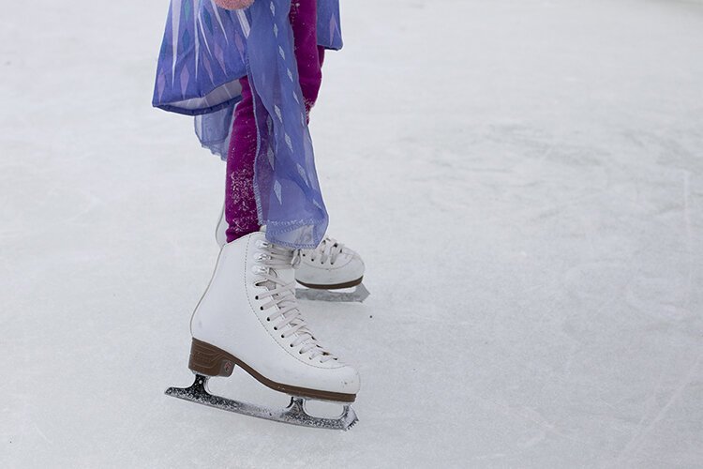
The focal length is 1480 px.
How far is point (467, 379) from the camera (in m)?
1.982
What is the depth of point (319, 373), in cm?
184.8
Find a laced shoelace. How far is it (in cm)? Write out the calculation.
Pixel: (287, 301)
Opposite edges: (261, 241), (310, 359)
Apparent size = sqrt((310 - 261)^2 + (359 - 241)^2) = 128 px
True size ≈ 16.3 cm
Distance = focal length * true size / apparent size = 1480 * 16.3 / 128 = 188.5 cm
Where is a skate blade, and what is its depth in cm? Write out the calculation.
Pixel: (263, 412)
Opposite edges: (166, 389), (353, 425)
Apparent size = sqrt((353 - 166)^2 + (425 - 389)^2) = 190 px
True size ≈ 24.0 cm
Distance = focal length * true size / apparent size = 1480 * 24.0 / 190 = 186.9 cm
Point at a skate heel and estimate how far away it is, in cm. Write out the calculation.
Pixel: (210, 360)
Opposite edges: (190, 352), (233, 370)
Apparent size = sqrt((233 - 190)^2 + (370 - 352)^2) = 47 px
True size ≈ 5.9 cm
Distance = focal length * true size / apparent size = 1480 * 5.9 / 47 = 185.8 cm
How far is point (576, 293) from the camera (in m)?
2.266
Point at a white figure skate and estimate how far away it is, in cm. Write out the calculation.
Pixel: (263, 339)
Opposite edges: (218, 258), (320, 427)
Apparent size = sqrt((320 - 218)^2 + (427 - 258)^2) = 197 px
True size ≈ 24.9 cm
Distance = focal length * true size / apparent size = 1480 * 24.9 / 197 = 187.1 cm
